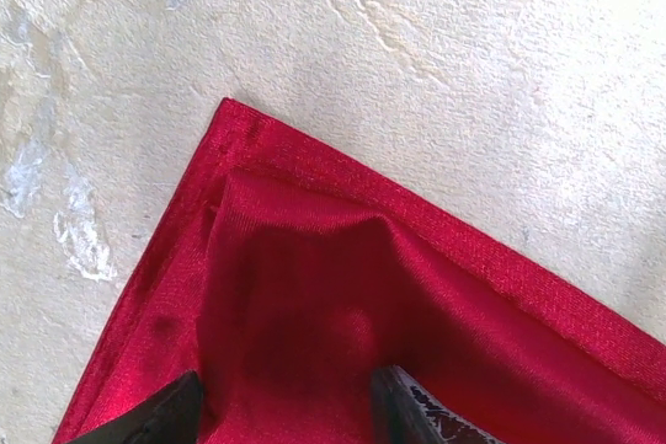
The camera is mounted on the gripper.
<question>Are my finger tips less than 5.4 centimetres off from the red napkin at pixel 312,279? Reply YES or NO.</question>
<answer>YES.</answer>
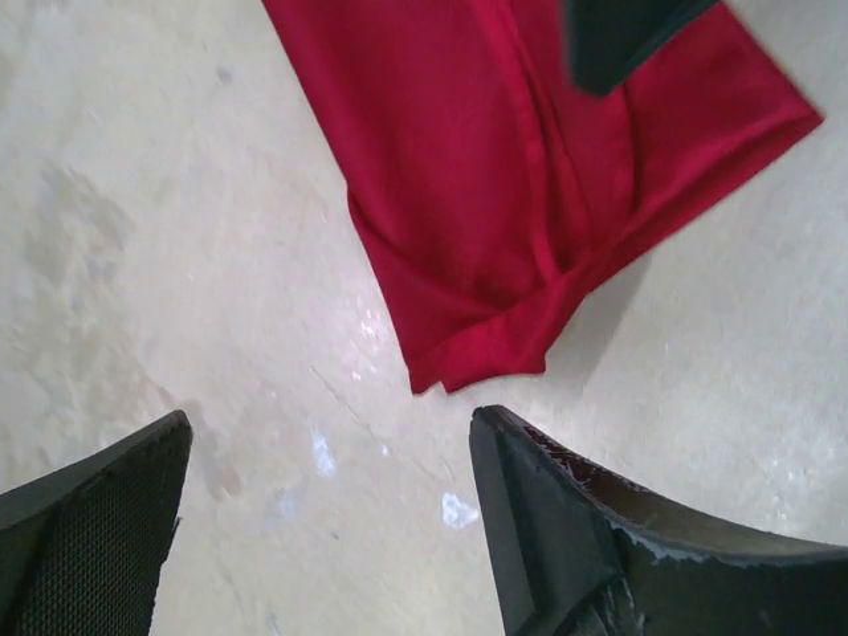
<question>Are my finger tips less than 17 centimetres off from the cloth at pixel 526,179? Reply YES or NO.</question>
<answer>YES.</answer>
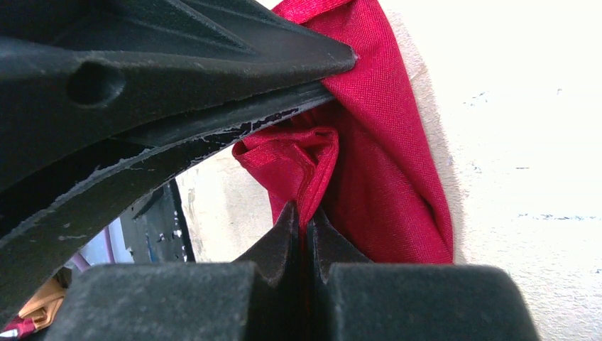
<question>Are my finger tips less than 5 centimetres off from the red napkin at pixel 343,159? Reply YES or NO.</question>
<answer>YES.</answer>
